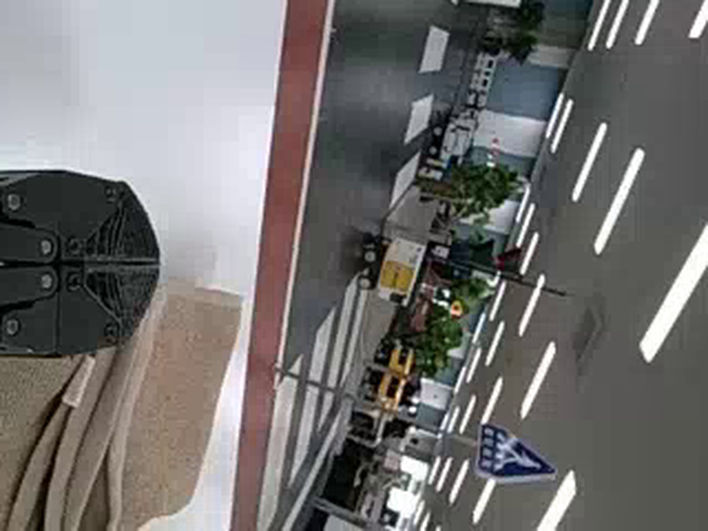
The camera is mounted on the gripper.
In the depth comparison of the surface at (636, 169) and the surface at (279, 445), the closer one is the surface at (279, 445).
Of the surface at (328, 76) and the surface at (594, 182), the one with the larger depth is the surface at (594, 182).
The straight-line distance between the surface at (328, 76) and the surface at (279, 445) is 11.1 ft.
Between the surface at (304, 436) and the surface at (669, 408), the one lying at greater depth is the surface at (304, 436).
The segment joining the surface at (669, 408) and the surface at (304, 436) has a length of 12.0 ft.
